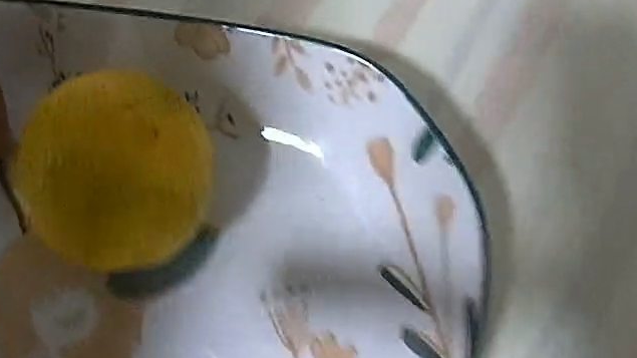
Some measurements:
If the lemon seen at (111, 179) were dragged vertically to the bottom of the photo, would the bottom-right quarter contain it?
=> no
Is the right half of the image free of the lemon?
=> yes
